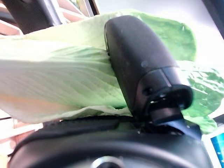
How far back from the lens is the spot at pixel x=214, y=158?
Answer: 0.992 meters
